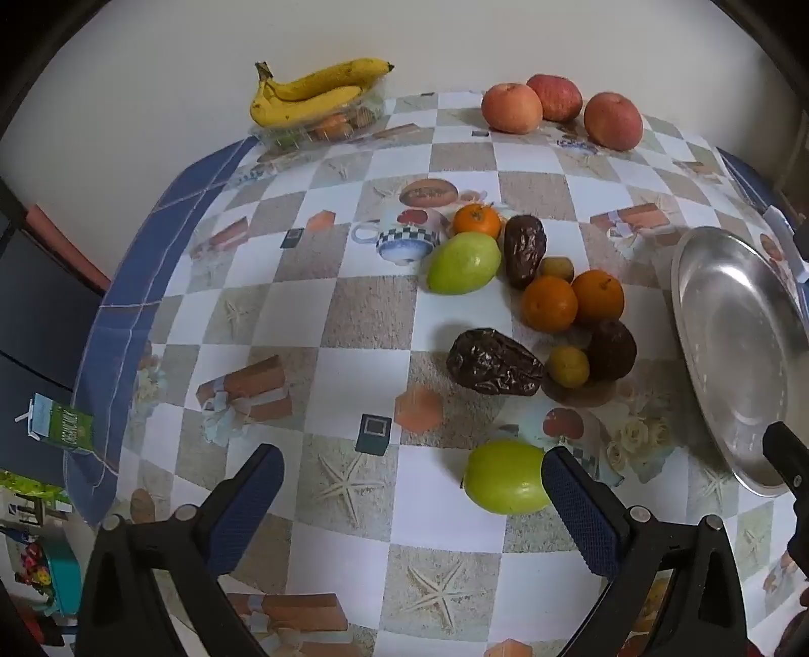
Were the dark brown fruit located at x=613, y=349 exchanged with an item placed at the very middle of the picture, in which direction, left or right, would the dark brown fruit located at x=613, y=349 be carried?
left
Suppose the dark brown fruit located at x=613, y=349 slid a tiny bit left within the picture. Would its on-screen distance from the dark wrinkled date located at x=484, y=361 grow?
no
